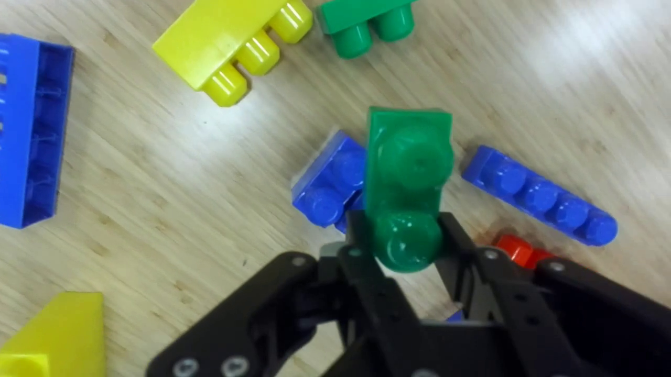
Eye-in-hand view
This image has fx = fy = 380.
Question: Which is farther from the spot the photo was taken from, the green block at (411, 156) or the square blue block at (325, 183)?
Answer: square blue block

